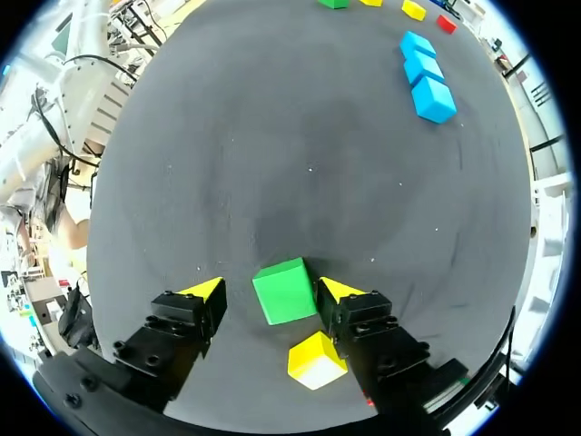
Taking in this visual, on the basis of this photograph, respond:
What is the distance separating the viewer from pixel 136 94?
0.153 m

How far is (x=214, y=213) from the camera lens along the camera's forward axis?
0.134 m

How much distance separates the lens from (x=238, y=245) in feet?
0.432

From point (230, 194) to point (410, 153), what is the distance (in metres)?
0.145

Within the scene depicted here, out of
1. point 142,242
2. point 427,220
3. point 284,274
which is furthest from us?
point 142,242

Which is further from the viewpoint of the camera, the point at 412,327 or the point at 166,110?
the point at 166,110

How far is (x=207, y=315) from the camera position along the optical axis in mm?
76

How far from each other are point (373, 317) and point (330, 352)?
61 millimetres

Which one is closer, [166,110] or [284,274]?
[284,274]

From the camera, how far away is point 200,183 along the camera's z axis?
0.137m

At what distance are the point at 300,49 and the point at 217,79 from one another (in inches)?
3.38

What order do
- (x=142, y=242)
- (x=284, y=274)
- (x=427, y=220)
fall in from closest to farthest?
1. (x=284, y=274)
2. (x=427, y=220)
3. (x=142, y=242)

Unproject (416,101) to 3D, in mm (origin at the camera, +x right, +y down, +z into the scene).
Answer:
(128, -102, 120)

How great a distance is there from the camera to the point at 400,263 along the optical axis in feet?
0.393

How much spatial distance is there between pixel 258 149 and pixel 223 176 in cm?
3.2

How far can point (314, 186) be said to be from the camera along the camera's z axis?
129 mm

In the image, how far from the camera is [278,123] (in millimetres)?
133

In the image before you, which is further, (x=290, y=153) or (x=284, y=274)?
(x=290, y=153)

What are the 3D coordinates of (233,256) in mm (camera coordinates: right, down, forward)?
(-31, 32, 131)

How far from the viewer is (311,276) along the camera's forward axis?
12.6cm

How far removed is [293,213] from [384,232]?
0.221ft

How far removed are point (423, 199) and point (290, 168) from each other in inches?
4.30

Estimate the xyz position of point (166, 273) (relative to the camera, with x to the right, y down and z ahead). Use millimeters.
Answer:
(-94, 53, 136)
